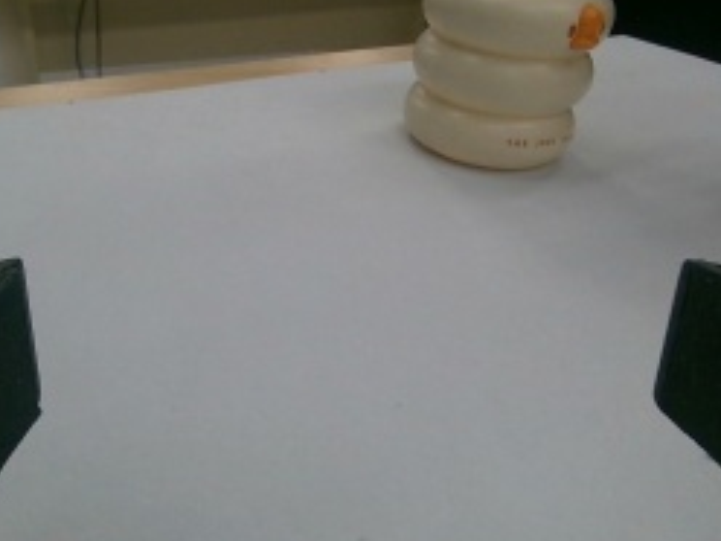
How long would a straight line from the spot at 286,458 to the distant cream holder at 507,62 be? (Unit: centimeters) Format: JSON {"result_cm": 25.1}
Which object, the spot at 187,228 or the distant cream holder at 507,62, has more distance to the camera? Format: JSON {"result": "distant cream holder at 507,62"}
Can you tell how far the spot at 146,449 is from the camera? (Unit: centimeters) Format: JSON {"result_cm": 18.2}
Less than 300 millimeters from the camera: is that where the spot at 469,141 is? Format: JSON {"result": false}
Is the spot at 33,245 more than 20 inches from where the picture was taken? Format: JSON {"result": false}
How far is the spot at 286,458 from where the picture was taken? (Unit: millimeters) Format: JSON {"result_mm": 189}
